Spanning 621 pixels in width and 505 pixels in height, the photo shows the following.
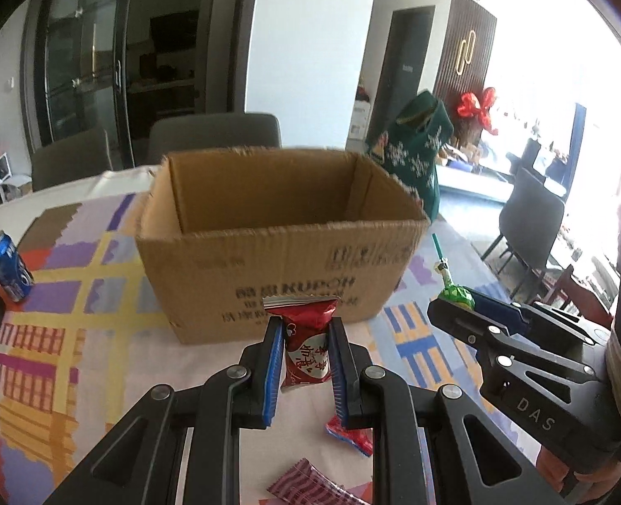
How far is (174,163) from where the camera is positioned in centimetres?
23.3

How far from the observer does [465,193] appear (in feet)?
7.60

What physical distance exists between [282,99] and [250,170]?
1129 mm

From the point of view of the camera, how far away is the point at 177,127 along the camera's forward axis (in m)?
0.54

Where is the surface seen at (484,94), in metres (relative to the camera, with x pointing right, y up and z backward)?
(1.822, 1.667, -1.809)

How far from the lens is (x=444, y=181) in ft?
6.98

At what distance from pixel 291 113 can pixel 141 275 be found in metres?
1.21

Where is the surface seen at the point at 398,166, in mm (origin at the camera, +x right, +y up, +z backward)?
(142, 137, -374)

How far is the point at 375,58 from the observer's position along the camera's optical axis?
2.68 meters

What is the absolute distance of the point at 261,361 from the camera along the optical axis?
7.9 centimetres

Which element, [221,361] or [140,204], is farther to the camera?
[140,204]

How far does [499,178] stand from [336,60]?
2451mm

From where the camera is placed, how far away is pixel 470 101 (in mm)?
1792

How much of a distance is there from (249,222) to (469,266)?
38.2 centimetres

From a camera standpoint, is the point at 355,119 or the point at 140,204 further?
the point at 355,119

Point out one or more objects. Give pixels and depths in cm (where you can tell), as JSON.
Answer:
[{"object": "red snack packet", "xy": [304, 343], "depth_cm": 10.6}, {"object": "lollipop", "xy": [455, 295], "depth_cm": 13.7}, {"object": "blue can", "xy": [8, 266]}, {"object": "striped maroon packet", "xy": [316, 488]}, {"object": "open cardboard box", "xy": [267, 243], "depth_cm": 16.3}]

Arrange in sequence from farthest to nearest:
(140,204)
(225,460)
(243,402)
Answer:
(140,204) → (243,402) → (225,460)

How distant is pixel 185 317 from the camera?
0.639ft
